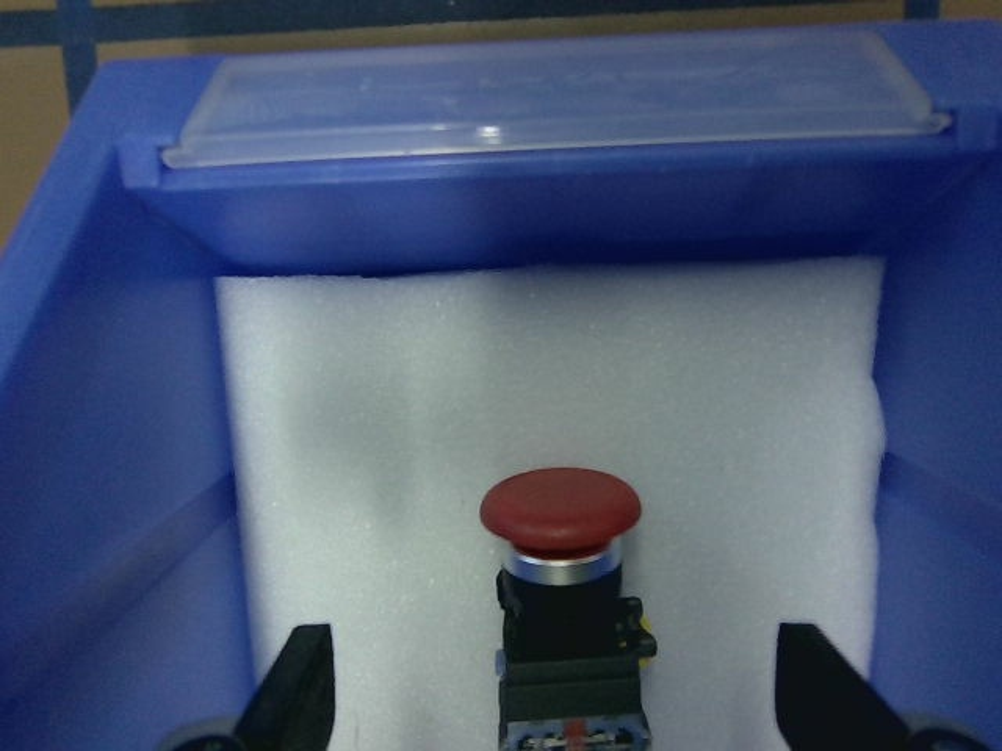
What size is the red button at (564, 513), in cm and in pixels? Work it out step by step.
Real span ≈ 3.7 cm
Edges: (481, 513), (639, 513)
Apparent span = 639 − 481 = 158 px
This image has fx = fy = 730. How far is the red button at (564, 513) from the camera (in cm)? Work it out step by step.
Distance from the camera = focal length × real span ÷ apparent span = 730 × 3.7 ÷ 158 = 17.1 cm
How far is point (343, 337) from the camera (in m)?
0.189
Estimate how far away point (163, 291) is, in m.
0.163
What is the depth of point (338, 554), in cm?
19.8
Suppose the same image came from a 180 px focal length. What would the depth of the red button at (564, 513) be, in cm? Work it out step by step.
Distance from the camera = focal length × real span ÷ apparent span = 180 × 3.7 ÷ 158 = 4.2 cm
